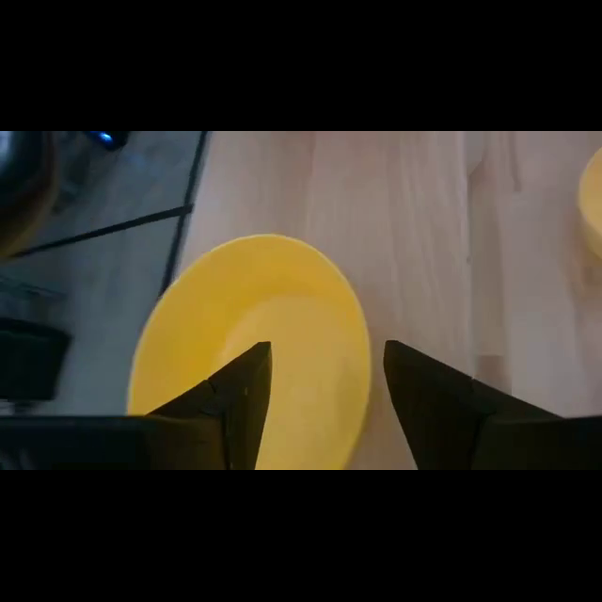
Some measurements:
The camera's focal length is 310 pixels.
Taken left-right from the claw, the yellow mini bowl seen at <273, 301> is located 2.7 cm to the left.
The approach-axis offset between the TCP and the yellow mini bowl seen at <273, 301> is 6.8 cm.
